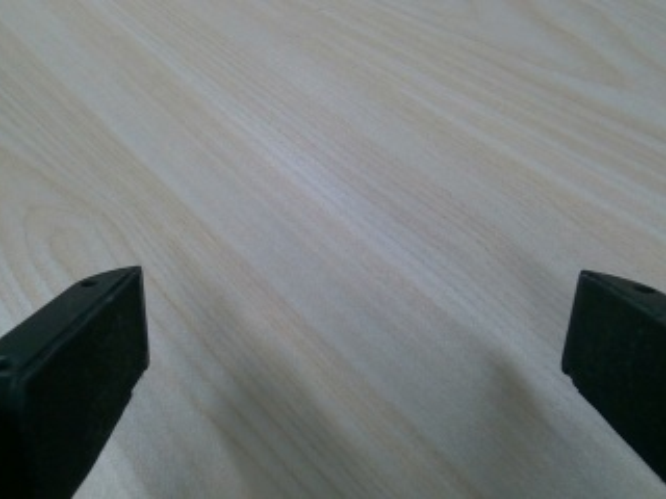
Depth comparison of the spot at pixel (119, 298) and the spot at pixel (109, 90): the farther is the spot at pixel (109, 90).
